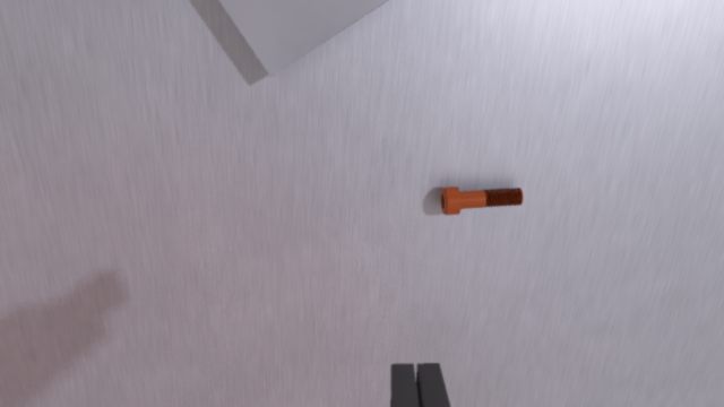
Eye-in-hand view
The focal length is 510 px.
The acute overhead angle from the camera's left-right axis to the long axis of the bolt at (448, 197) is 2°.
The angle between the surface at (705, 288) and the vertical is 90°.
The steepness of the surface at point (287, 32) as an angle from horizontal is 0°.
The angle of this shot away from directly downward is 23°.
